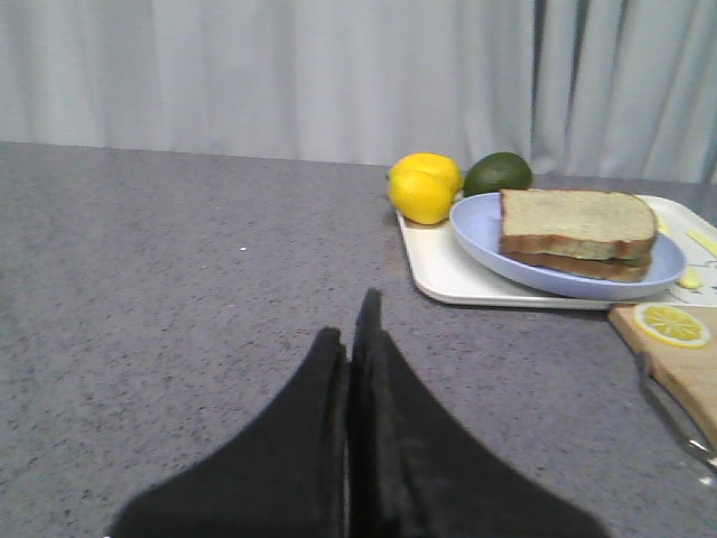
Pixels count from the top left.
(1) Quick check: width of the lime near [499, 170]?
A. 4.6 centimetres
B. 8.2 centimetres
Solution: A
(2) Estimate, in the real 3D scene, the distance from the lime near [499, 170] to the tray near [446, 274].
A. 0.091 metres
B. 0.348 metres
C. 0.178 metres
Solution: C
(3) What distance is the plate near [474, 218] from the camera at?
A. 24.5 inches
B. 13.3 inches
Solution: A
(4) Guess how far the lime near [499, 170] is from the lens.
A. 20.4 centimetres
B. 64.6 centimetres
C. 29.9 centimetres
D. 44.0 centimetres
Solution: B
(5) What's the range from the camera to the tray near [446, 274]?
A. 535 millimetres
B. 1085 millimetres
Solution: A
